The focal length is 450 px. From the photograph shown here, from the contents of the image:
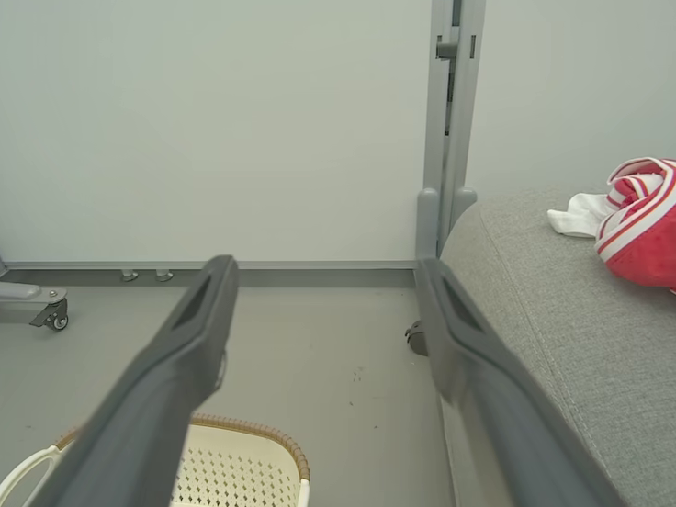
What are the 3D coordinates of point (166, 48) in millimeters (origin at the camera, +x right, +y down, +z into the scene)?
(-295, -354, 742)

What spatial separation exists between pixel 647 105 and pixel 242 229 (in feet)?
2.450

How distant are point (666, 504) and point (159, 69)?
0.841 meters

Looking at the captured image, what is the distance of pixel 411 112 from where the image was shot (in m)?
0.783

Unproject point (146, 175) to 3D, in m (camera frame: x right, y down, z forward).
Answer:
(-0.378, -0.153, 0.863)

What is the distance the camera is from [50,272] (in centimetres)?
103.4

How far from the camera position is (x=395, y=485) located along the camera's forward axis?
23.74 inches

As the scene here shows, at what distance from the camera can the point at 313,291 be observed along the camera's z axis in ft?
3.213

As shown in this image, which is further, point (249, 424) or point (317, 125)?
point (317, 125)

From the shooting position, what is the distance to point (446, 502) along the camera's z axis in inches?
22.85

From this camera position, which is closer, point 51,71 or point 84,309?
point 51,71

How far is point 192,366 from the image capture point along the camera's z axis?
0.266ft

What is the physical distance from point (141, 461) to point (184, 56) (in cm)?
81.4

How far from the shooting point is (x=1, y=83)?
77.8 cm

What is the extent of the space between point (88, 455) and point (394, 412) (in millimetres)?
686

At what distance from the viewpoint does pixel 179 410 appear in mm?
75

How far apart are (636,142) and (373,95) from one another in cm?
45.4

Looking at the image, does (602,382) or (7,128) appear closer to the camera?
(602,382)

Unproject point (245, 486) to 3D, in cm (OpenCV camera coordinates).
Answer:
(-11.0, 27.6, 54.0)

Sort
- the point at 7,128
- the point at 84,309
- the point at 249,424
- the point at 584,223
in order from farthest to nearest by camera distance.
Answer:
the point at 84,309
the point at 7,128
the point at 249,424
the point at 584,223

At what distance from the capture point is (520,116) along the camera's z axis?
773 millimetres

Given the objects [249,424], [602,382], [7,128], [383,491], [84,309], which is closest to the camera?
[602,382]
